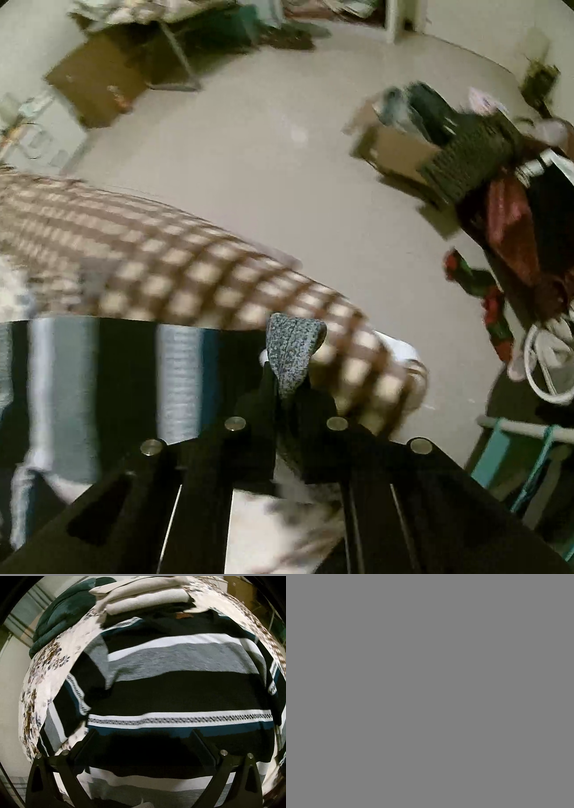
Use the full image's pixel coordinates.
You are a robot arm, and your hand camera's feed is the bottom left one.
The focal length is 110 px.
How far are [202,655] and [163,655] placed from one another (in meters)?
0.073

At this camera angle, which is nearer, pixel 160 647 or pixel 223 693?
pixel 223 693

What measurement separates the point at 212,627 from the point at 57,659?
22.23 inches

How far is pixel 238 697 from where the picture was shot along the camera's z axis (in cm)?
13.5

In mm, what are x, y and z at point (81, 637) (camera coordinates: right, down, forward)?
(-248, -240, 338)

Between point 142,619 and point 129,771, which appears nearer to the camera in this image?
point 129,771

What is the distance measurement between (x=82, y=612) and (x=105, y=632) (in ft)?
1.382

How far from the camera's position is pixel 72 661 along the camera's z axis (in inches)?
11.86

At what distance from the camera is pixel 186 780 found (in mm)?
132

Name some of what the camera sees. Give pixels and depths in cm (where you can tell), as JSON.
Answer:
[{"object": "striped sweater", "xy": [178, 683], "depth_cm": 17.2}, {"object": "floral bedspread", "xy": [44, 676]}, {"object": "teal blanket", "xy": [64, 612]}]

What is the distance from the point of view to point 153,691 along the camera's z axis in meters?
0.183

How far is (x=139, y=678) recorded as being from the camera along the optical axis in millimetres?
197

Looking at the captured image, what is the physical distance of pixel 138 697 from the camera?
0.617 ft

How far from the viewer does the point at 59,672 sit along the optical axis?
0.315 m

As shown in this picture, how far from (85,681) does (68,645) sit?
0.958ft

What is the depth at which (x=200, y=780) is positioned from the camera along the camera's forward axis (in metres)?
0.123

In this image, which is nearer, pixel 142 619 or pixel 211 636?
pixel 211 636

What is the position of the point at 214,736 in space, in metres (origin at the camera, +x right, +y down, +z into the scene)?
(0.109, 0.062, 0.136)
